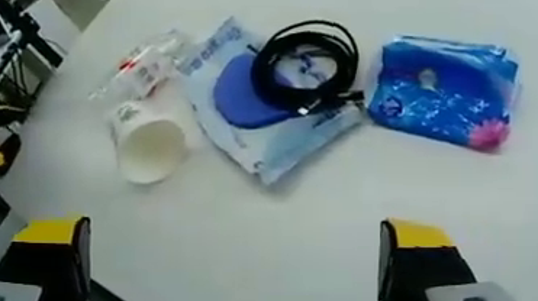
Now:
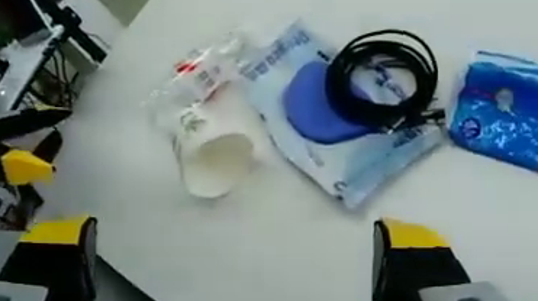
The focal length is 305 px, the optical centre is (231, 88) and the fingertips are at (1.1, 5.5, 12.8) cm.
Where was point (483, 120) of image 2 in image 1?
[405, 99]
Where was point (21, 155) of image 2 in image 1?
out of view
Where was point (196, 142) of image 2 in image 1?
[128, 129]
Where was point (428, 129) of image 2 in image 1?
[347, 109]
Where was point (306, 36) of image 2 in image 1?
[238, 32]
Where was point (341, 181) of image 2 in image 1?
[260, 161]
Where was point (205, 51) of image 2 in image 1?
[144, 49]
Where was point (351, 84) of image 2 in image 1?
[275, 73]
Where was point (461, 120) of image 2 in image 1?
[382, 100]
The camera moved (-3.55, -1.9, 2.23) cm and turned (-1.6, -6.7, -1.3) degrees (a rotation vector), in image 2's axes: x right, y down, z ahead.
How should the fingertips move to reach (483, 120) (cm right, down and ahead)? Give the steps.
Same point in image 1: (405, 99)
Lens distortion: too large to triangulate
Depth by eye ≈ 18.5 cm
Right of the camera ≈ 20.6 cm
Down from the camera ≈ 2.7 cm
From the fingertips = (right, down, depth) - fingertips = (20.6, 2.7, 18.5) - (1.1, 5.5, 12.8) = (19.5, -2.8, 5.7) cm
Would the fingertips close on that exact spot? no
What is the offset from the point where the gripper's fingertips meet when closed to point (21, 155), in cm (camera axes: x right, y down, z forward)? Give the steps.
Same point in image 1: out of view, so can't triangulate
Depth by eye ≈ 22.1 cm
Right of the camera ≈ -18.8 cm
Down from the camera ≈ 6.1 cm
From the fingertips = (right, down, depth) - fingertips = (-18.8, 6.1, 22.1) - (1.1, 5.5, 12.8) = (-19.9, 0.6, 9.3) cm
Would the fingertips close on that exact spot? no
